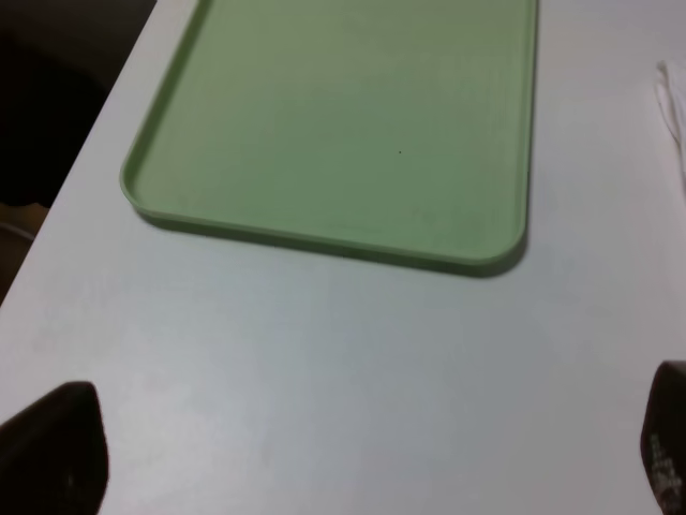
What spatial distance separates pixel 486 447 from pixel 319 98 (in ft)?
0.788

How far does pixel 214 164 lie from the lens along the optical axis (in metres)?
0.402

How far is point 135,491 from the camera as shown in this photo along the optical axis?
1.018 ft

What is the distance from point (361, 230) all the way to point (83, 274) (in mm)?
159

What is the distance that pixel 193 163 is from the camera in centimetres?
40.3

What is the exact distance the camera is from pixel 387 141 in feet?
1.338

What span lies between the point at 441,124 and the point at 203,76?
163mm

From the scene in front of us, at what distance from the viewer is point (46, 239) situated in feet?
1.253

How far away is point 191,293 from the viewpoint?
0.363 m

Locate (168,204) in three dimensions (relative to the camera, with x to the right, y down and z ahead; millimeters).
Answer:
(-103, -29, 388)

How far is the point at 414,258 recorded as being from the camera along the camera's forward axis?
0.366m

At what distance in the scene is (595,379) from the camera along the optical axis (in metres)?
0.333

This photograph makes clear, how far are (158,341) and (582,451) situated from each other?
22.1 centimetres

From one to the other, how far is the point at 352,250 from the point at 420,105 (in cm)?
11.7

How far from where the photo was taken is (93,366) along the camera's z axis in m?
0.342

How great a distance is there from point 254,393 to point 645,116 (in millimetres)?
299

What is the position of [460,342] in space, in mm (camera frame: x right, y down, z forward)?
(62, 47, 344)

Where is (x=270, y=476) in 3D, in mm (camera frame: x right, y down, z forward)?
(-34, 106, 312)

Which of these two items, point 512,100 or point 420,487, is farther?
point 512,100
